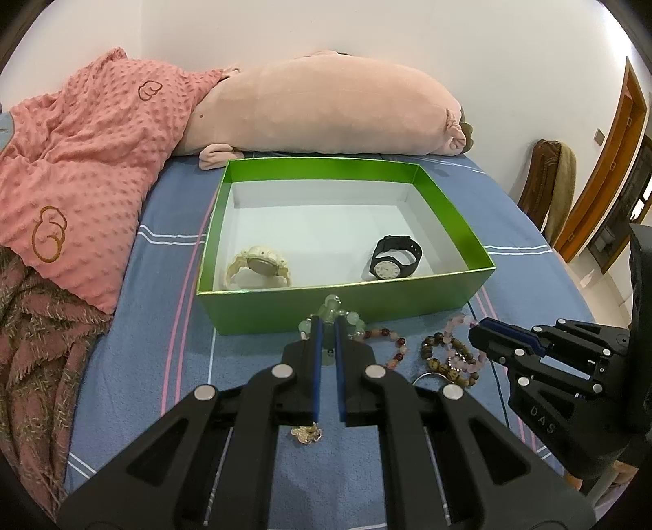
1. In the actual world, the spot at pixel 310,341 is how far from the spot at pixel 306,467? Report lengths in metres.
0.137
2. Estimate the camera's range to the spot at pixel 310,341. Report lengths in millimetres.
99
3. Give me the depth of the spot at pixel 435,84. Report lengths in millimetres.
438
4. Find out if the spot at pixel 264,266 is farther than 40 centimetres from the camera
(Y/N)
N
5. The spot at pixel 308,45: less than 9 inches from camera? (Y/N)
N
